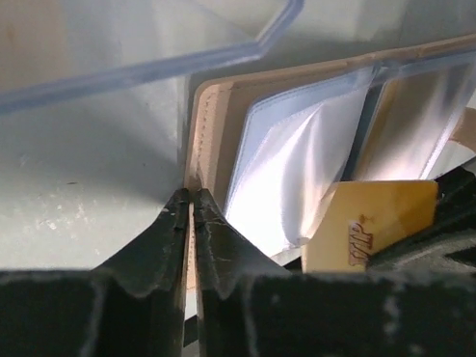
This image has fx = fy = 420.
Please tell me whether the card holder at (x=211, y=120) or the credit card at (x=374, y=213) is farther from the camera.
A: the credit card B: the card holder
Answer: A
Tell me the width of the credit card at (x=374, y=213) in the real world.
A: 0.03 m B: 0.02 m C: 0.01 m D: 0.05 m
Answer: D
